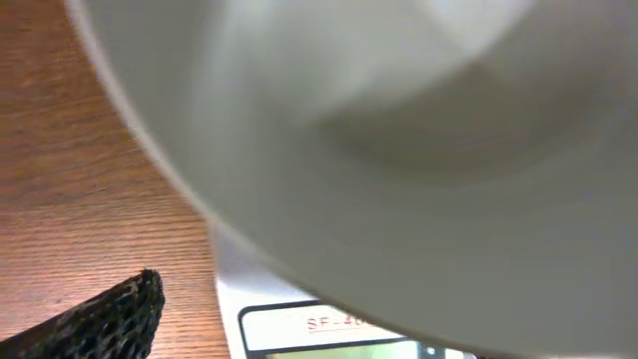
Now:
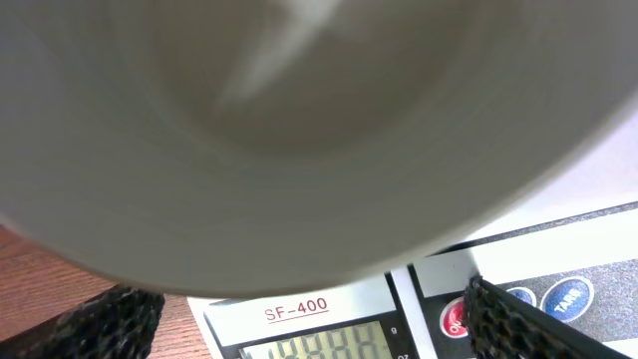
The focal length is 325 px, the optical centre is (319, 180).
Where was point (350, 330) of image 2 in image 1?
[389, 347]
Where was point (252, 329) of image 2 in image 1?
[286, 336]
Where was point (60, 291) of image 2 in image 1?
[22, 259]
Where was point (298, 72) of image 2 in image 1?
[438, 99]
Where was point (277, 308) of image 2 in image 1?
[322, 318]
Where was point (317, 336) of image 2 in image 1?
[354, 350]
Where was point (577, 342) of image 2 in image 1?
on the gripper
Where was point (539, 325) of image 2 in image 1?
on the gripper
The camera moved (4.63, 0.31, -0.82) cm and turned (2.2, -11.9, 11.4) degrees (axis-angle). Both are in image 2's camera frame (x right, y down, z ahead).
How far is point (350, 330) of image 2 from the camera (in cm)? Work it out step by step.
Match in image 1: (389, 347)
Lens distortion: small
With the camera's turn undone = (389, 347) rotated by (-2.2, 11.9, -11.4) degrees = (504, 352)
Disparity in x = 504 - 350 = 154 px
Pixels from centre = 504 - 319 = 185 px
Depth = (focal length * move right - pixels from centre * move ahead) / disparity = (325 * 4.63 - 185 * (-0.82)) / 154 = (1504.75 - (-151.7)) / 154 = 1656.45 / 154 = 10.8 cm
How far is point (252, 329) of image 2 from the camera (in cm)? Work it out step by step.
Match in image 1: (286, 336)
Lens distortion: small
With the camera's turn undone = (286, 336) rotated by (-2.2, 11.9, -11.4) degrees = (387, 350)
Disparity in x = 387 - 252 = 135 px
Pixels from centre = 387 - 319 = 68 px
Depth = (focal length * move right - pixels from centre * move ahead) / disparity = (325 * 4.63 - 68 * (-0.82)) / 135 = (1504.75 - (-55.76)) / 135 = 1560.51 / 135 = 11.6 cm
